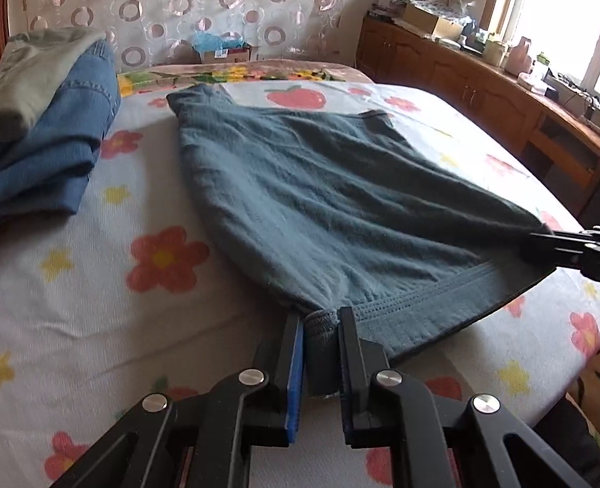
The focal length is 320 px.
In this photo, does the teal-grey knit cotton pants at pixel column 329, row 199 lie less than 10 cm from the point the shot was taken from?
=> no
Need to know if the spot at pixel column 333, row 28 is further from the camera than the spot at pixel column 89, row 220.
=> yes
What's the camera's distance to the spot at pixel column 322, row 55 (centimeters)?
=> 200.1 cm
I'm trying to figure out if the spot at pixel column 151, row 409 or the spot at pixel column 265, row 151 is closer to the camera. Which?
=> the spot at pixel column 151, row 409
quick q: the spot at pixel column 158, row 407 under 10 cm from the cam?
=> yes
Tell me how far into the scene the spot at pixel column 82, row 191 sits, measured from the camera. Give it in centimeters.
=> 20.3 cm
How far is the teal-grey knit cotton pants at pixel column 329, row 199 away from the spot at pixel column 322, row 55 (centimeters)?
=> 224.2 cm
Estimate the real-world distance between the spot at pixel column 333, row 28 and the spot at pixel column 151, row 409. Give it in centimeters.
=> 241.4 cm
